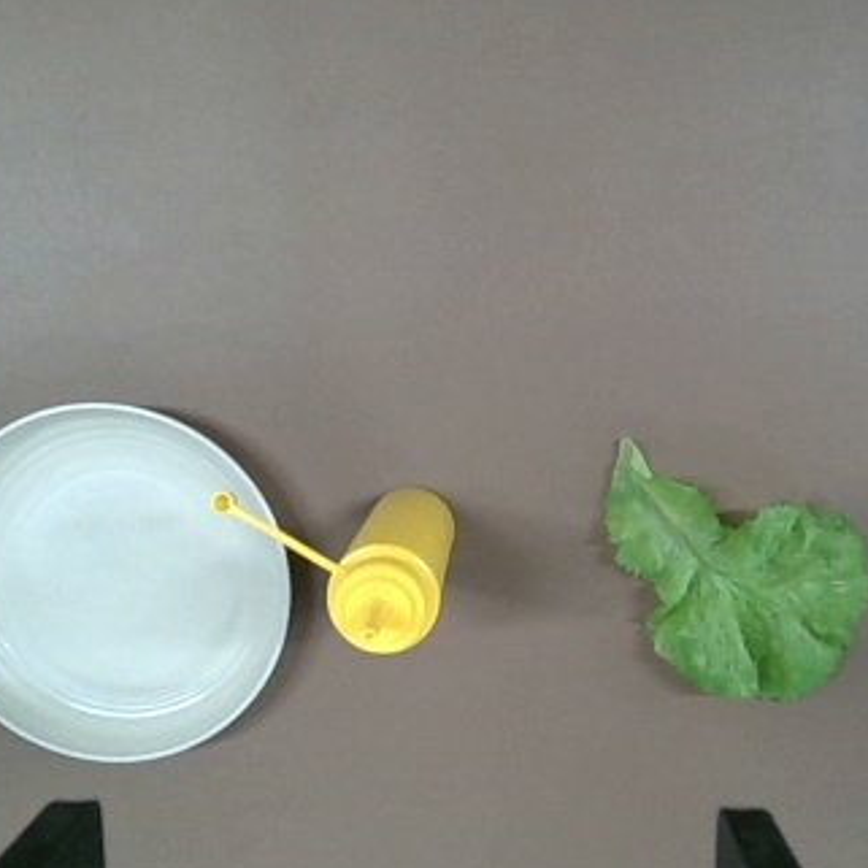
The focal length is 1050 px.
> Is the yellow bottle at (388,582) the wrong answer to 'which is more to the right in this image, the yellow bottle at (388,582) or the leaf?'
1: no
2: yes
2
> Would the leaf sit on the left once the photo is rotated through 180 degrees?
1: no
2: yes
2
